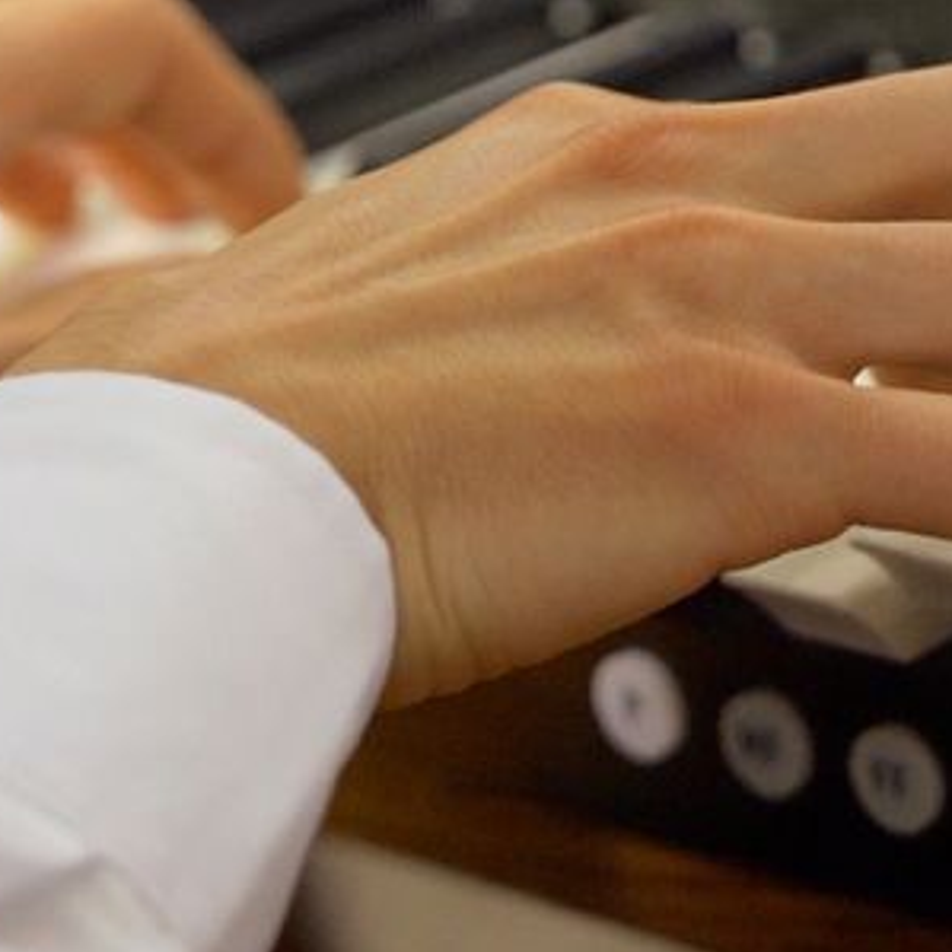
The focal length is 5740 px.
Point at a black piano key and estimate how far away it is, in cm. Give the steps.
Pixel: (517, 81)
Opposite edges: (339, 160), (698, 17)
Size in the image = sqrt((698 - 339)^2 + (160 - 17)^2) = 386 px
Physical size ≈ 6.5 cm
Depth = focal length * physical size / size in the image = 5740 * 6.5 / 386 = 96.7 cm
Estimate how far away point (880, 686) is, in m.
0.774
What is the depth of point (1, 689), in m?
0.664
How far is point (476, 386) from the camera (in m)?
0.702
